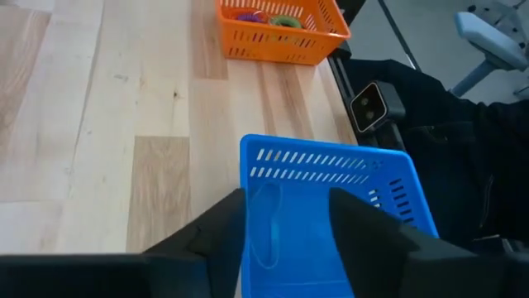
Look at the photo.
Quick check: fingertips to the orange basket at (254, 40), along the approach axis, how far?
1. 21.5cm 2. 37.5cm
1
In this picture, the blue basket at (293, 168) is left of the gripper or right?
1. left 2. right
2
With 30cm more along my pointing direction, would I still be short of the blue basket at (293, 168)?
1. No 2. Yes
1
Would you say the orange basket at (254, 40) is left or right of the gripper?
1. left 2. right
1
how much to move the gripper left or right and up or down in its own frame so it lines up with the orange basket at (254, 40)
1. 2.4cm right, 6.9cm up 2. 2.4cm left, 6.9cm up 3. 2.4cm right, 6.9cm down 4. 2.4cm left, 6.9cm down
2
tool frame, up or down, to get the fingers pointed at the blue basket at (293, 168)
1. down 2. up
1
